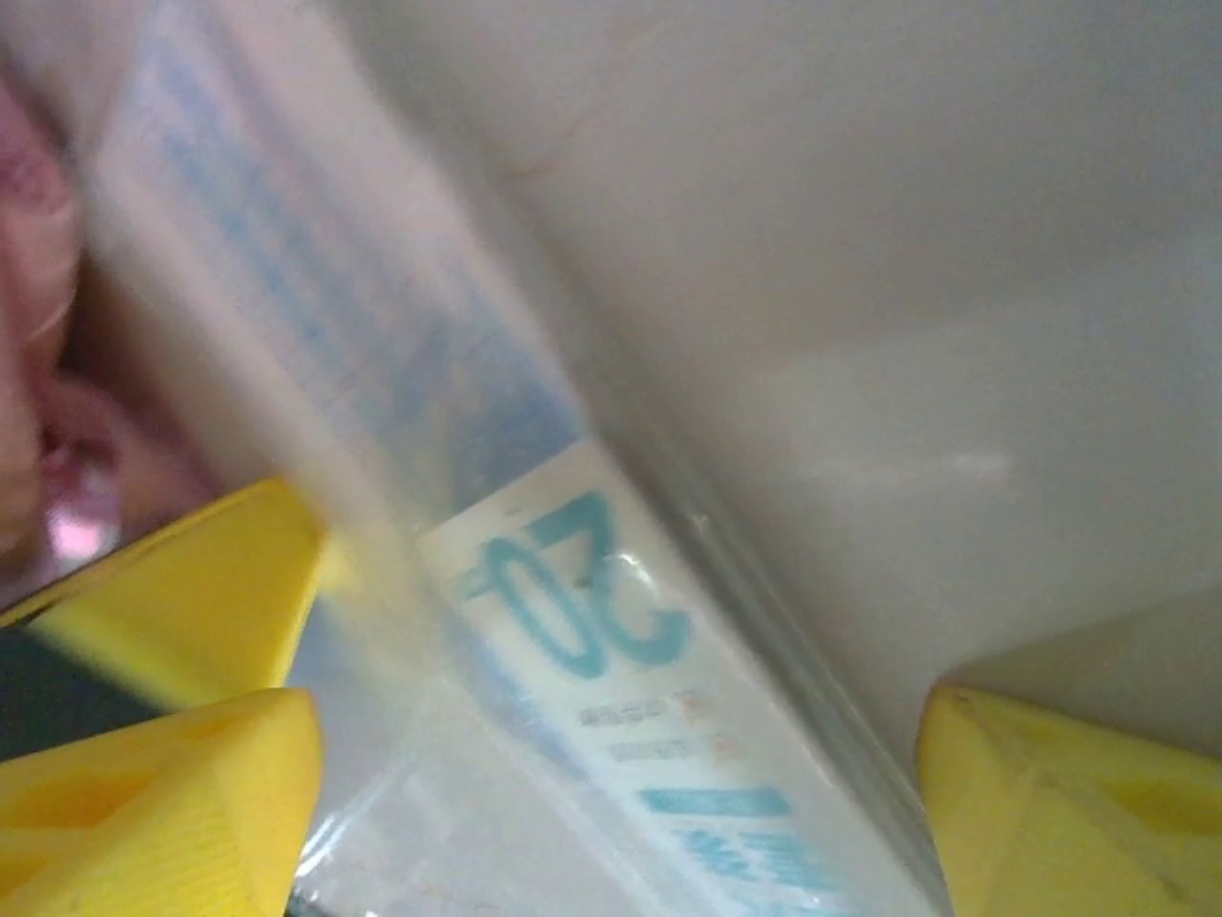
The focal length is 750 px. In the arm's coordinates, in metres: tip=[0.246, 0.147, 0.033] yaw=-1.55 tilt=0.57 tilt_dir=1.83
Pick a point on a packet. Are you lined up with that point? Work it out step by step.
Packet: at (573, 593)
Going straight down, the gripper lands at: (691, 625)
Offset right in the picture ≈ -0.020 m
Offset up in the picture ≈ -0.004 m
Picture right, in the arm's axes = (cos(yaw), sin(yaw)) = (cos(-1.55), sin(-1.55)) = (0.021, -1.000)
Picture up, in the arm's axes = (-sin(yaw), cos(yaw)) = (1.000, 0.021)
Move = offset right × picture right + offset up × picture up = -0.020 × (0.021, -1.000) + (-0.004) × (1.000, 0.021) = (-0.004, 0.020) m
Target = tip + move = (0.246, 0.147) + (-0.004, 0.020) = (0.242, 0.167) m
Length of the move = √((-0.004)² + 0.020²) = 0.02040 m
Lined up (within 0.02 m)? 0.02040 ≥ 0.02, so no
